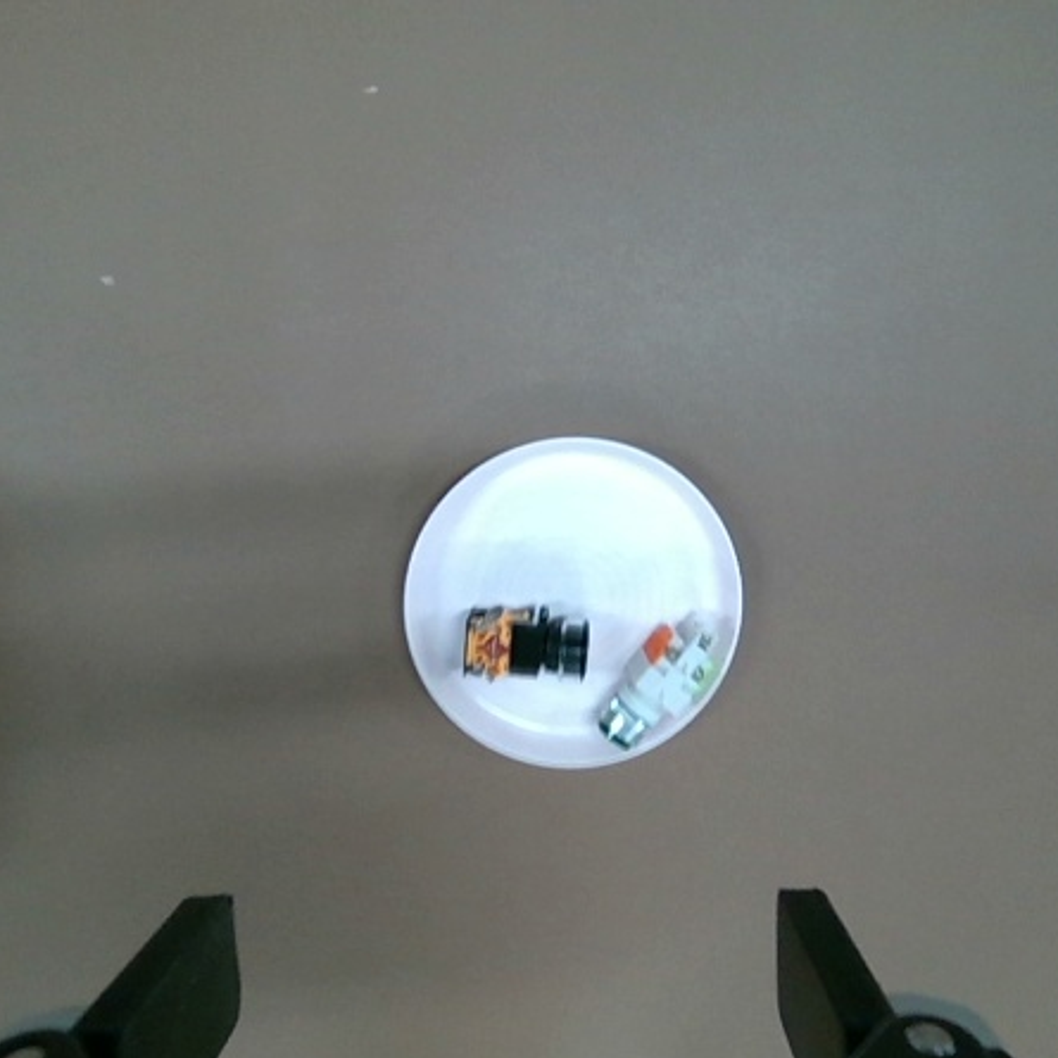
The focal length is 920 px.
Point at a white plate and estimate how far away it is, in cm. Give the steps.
Pixel: (586, 529)
Edges: (405, 602), (740, 602)
Apparent span = 740 - 405 = 335 px
Physical span ~ 18.4 cm
Depth = focal length * physical span / apparent span = 920 * 18.4 / 335 = 50.5 cm
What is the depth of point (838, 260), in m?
0.487
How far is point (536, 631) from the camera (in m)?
0.493
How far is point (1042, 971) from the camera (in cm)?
58.0
